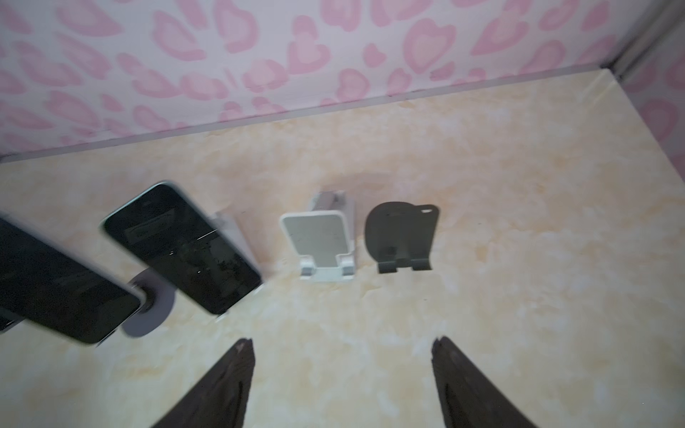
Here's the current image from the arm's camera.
Q: Still short of the empty white stand at <323, 237> after the jaws advance 22 cm straight ahead?
A: no
Q: Is the empty white stand at <323, 237> sitting left or right of the fingertips?
A: left
